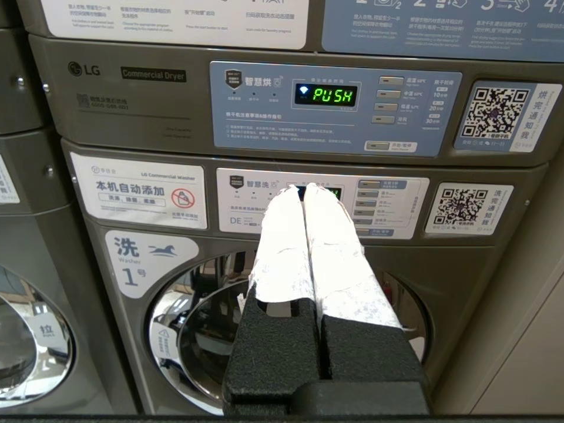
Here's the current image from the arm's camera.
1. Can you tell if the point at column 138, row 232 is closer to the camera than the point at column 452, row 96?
no
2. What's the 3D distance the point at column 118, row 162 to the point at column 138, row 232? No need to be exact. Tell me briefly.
Somewhere around 12 cm.
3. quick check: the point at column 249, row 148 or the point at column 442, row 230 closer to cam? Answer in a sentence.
The point at column 249, row 148 is nearer the lens.
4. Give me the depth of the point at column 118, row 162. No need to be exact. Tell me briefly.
51 cm or so.
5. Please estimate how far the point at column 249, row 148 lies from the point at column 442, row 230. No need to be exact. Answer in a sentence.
It's about 31 cm.
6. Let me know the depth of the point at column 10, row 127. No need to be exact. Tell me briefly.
Roughly 51 cm.
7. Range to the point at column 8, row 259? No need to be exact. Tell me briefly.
Around 63 cm.
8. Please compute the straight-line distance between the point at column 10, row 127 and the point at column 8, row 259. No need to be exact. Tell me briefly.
Roughly 25 cm.
